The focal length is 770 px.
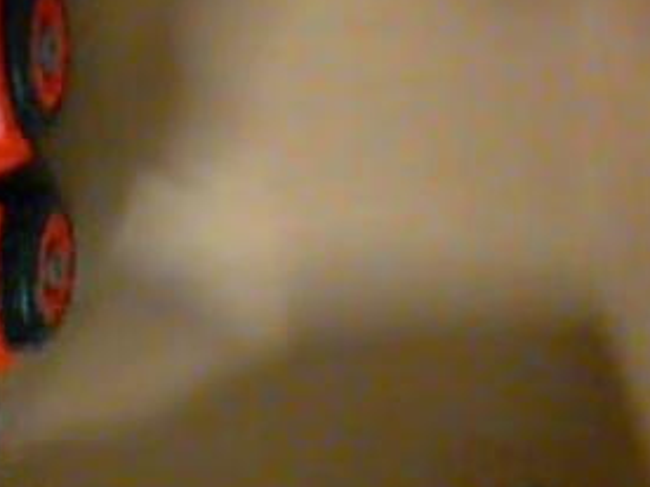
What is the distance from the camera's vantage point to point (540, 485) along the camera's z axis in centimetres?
19.4

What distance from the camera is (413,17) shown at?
16.1 centimetres

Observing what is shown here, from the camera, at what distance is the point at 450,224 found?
0.574 ft

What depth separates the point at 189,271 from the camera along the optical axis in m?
0.17

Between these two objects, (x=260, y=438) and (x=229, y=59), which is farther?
(x=260, y=438)

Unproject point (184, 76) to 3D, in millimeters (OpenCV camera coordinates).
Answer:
(-30, -35, 163)

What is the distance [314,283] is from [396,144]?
3.7 cm

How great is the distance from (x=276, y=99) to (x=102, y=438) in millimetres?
93

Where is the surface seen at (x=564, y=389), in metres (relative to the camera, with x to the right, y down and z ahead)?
(0.058, 0.036, 0.188)

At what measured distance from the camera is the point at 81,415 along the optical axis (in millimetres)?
184

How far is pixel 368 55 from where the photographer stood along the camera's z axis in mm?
163

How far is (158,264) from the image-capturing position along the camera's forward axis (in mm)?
174

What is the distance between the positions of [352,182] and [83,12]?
0.219 ft

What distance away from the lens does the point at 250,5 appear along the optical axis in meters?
0.16

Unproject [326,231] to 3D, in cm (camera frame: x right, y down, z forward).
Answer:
(0.0, -0.3, 17.4)

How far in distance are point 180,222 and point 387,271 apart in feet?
0.16

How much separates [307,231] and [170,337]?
41 mm

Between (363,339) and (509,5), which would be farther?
(363,339)

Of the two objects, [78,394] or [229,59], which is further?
[78,394]

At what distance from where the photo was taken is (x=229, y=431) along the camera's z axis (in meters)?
0.19

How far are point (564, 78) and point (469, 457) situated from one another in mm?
94
